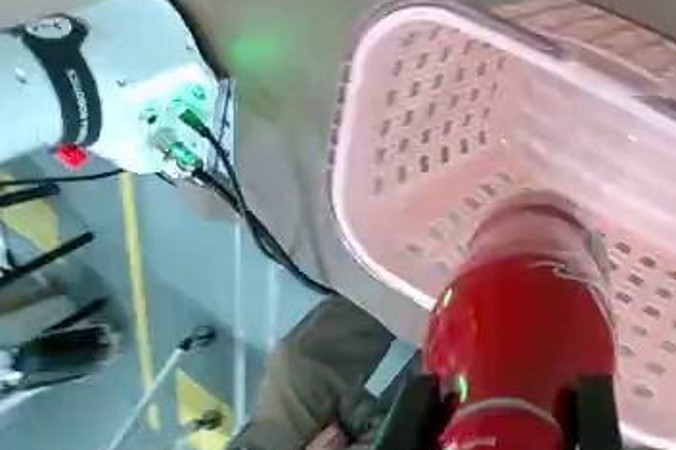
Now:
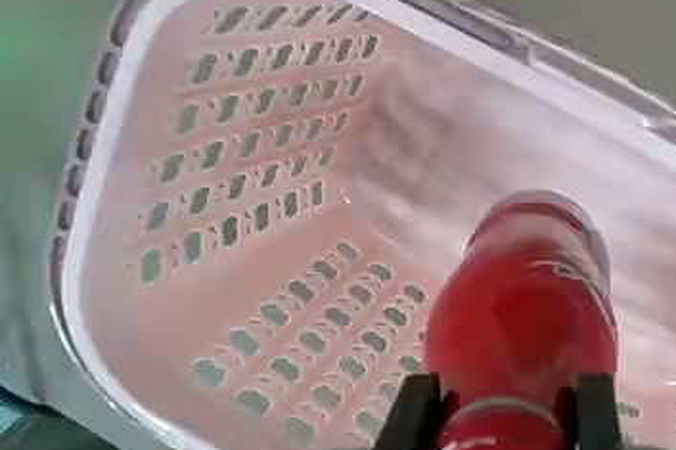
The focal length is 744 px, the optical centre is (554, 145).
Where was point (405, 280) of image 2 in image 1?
hidden
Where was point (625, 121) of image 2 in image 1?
[622, 93]
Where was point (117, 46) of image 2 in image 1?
[351, 61]
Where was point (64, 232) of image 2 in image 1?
[332, 167]
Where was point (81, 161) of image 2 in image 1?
[337, 126]
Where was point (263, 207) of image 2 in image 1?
[445, 148]
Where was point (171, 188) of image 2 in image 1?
[386, 139]
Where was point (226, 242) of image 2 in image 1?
[423, 171]
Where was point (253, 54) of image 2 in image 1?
[426, 56]
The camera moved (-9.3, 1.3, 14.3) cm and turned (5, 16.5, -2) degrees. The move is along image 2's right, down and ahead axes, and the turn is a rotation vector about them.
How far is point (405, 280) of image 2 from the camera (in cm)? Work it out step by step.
Same point in image 1: hidden, so can't triangulate
Estimated depth ≈ 41.6 cm
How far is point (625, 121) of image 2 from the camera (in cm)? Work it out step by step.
Same point in image 1: (622, 93)
Lens distortion: small
With the camera's turn undone = (622, 93) rotated by (-5, -16.5, 2) degrees = (406, 157)
Shift in x = 406 − 625 = -219 px
Pixels from centre = 406 − 554 = -148 px
Depth = (focal length × move right − pixels from centre × move ahead) / shift = (744 × (-9.3) − (-148) × 14.3) / (-219) = (-6919.2 − (-2116.4)) / (-219) = -4802.8 / (-219) = 21.9 cm
